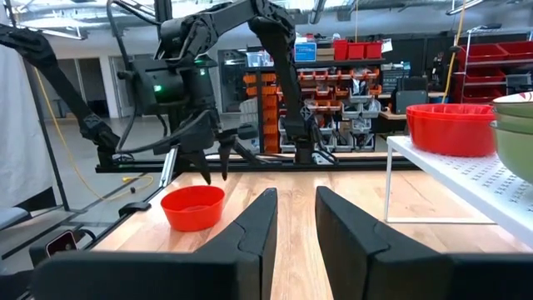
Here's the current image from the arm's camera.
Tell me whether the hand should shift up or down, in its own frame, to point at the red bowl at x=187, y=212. down
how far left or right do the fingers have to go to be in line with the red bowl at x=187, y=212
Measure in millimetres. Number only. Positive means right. -147
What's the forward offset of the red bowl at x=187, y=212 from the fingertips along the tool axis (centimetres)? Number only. 29.7
